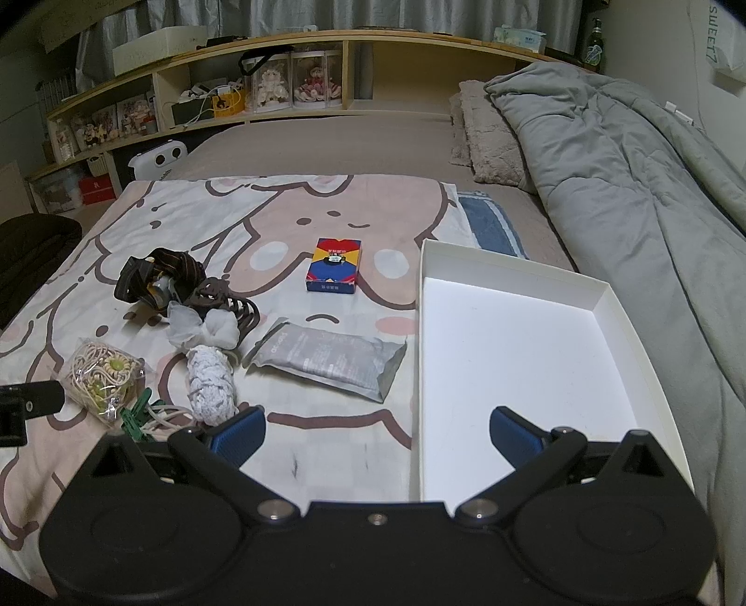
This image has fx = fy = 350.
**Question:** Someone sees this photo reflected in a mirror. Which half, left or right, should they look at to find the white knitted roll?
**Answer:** Right.

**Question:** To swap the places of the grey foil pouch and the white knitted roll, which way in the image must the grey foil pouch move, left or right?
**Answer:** Left.

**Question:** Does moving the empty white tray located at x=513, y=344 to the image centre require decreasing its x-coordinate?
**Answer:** Yes.

